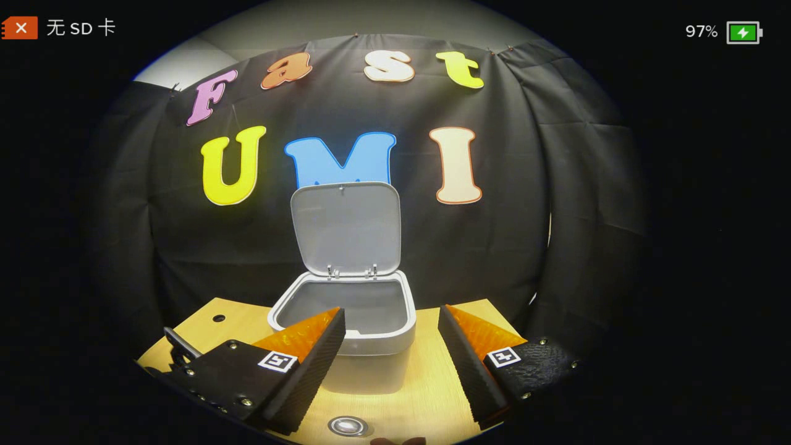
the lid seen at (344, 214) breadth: 19.1 centimeters
